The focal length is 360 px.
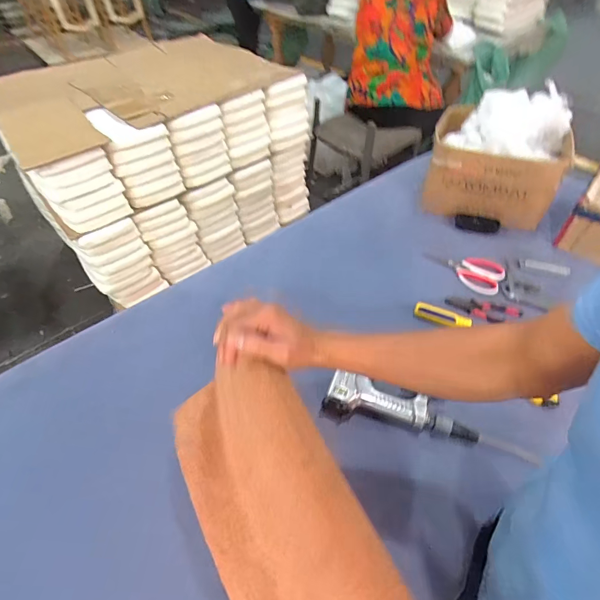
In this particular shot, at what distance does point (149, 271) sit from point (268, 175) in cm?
70.3

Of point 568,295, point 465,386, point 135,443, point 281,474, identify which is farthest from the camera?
point 568,295

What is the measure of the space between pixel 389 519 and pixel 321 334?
0.333m

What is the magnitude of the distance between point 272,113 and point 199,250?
2.241 feet

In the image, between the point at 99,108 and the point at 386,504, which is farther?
the point at 99,108

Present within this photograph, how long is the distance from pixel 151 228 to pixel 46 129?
579mm

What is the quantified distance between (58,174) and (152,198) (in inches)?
12.65

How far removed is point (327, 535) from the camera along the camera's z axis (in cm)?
28.2

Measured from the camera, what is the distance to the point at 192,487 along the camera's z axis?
1.588 feet

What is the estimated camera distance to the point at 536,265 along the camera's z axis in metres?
0.860

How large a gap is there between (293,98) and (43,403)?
145.5 cm

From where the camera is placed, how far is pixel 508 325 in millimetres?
382

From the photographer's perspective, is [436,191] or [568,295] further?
[436,191]

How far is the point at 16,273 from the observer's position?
2.022 m

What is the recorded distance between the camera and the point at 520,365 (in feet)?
1.190

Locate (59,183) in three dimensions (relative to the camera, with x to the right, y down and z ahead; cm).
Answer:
(-78.9, -38.1, 119.5)

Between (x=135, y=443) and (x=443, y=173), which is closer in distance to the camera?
(x=135, y=443)

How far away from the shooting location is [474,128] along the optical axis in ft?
2.908

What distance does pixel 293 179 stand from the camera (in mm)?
1861

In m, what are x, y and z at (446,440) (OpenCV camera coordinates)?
(0.244, 0.235, 0.609)

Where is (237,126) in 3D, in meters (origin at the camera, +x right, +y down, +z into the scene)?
(-0.256, -0.712, 1.494)

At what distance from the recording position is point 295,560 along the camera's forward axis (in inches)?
12.73

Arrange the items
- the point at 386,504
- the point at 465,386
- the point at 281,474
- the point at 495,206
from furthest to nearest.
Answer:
the point at 495,206, the point at 386,504, the point at 465,386, the point at 281,474
